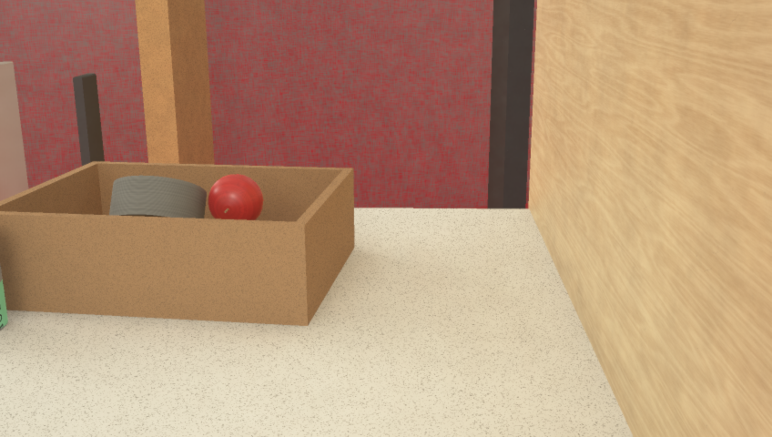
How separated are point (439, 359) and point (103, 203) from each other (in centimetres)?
64.6

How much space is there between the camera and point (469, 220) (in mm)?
1388

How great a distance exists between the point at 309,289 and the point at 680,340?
470 millimetres

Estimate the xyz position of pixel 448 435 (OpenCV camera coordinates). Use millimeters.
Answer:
(54, 189, 729)

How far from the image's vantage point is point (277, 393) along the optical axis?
0.806 m

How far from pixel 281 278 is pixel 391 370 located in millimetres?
179

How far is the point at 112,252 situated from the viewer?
969 millimetres

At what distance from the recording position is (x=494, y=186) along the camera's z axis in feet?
9.139

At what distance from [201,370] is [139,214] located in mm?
233

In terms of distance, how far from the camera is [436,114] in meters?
4.199

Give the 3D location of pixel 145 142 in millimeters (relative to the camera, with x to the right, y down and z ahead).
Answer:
(-1105, -349, 3842)

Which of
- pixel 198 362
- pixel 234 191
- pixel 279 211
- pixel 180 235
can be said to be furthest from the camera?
pixel 279 211

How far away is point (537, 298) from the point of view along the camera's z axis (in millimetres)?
1046

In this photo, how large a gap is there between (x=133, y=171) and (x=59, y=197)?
0.421 ft

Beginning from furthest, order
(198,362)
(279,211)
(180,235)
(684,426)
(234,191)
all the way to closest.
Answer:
(279,211)
(234,191)
(180,235)
(198,362)
(684,426)

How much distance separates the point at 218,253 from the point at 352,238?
1.018 ft

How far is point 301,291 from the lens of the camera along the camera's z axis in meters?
0.948

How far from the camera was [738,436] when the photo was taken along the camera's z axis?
48.4 cm

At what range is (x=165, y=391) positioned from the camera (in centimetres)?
81.0

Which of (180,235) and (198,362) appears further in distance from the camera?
(180,235)

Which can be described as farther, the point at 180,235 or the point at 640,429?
the point at 180,235

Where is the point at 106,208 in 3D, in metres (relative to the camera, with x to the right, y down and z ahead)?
(-0.425, -0.016, 1.271)
